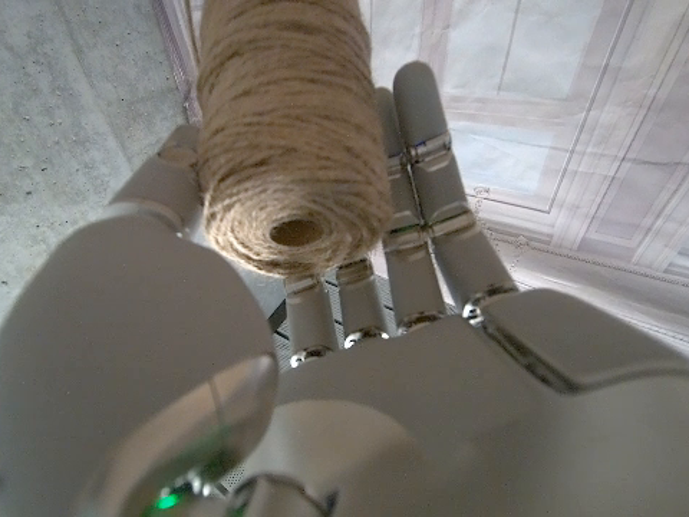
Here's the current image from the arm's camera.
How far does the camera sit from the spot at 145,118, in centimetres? 78.9
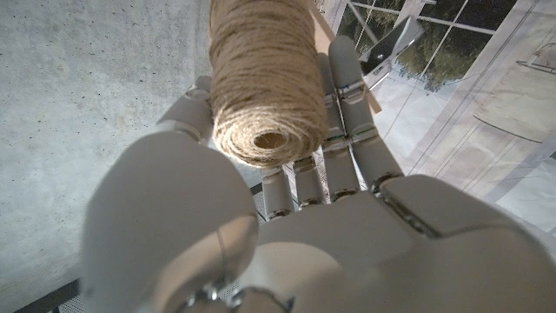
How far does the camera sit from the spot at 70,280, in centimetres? 100.2
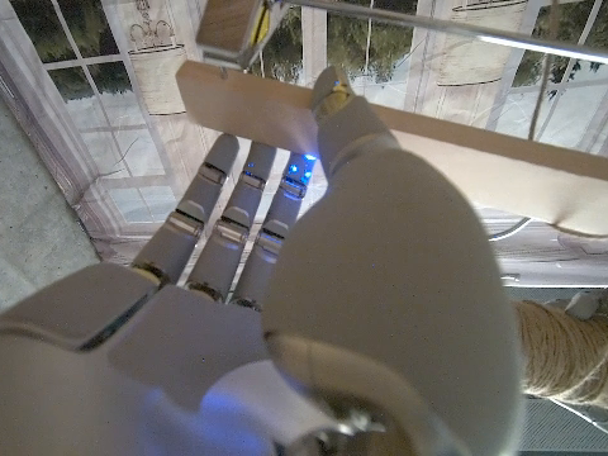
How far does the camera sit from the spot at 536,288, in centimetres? 92.6
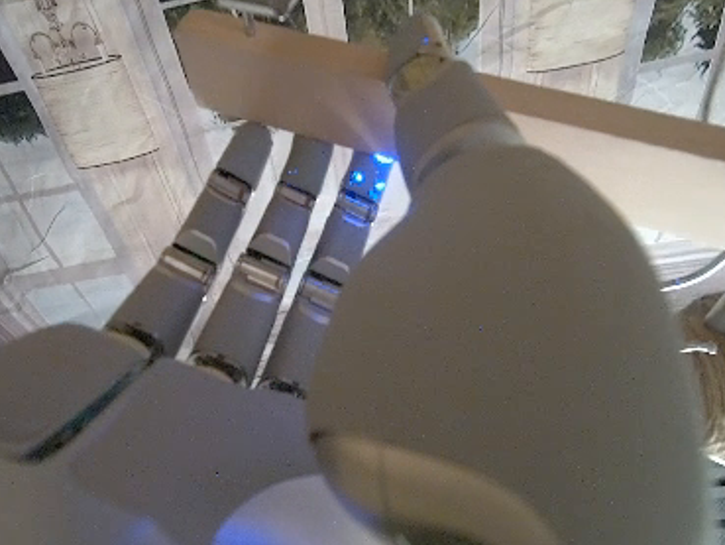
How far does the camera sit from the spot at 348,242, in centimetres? 13.9
